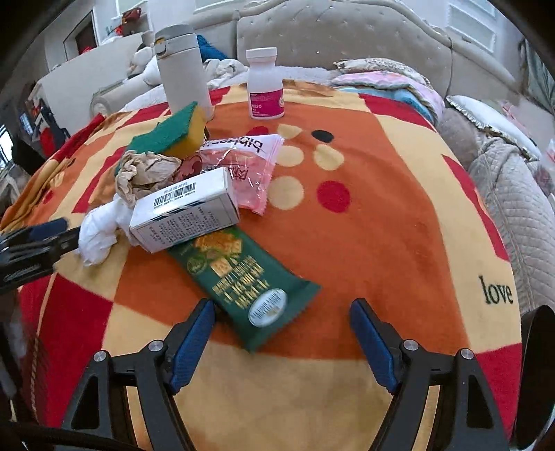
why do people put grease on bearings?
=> Grease cuts friction and wear between the moving parts and helps keep out dirt and moisture.
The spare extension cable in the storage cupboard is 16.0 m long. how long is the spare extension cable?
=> The spare extension cable is 16.0 m long.
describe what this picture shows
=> A gripper with dark fingertips is over a bed or couch covered in a red, orange and cream patterned cloth, with a pile of packets, a small box, crumpled bits and two bottles on it.
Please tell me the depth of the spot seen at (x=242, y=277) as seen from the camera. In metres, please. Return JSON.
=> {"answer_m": 0.118}
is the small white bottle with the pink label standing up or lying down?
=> It's standing upright.
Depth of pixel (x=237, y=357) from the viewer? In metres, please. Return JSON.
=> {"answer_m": 0.104}
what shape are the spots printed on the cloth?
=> round dots
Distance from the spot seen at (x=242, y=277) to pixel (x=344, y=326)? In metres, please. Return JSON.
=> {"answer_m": 0.063}
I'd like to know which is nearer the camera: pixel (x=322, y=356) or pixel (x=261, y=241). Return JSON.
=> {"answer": "pixel (x=322, y=356)"}
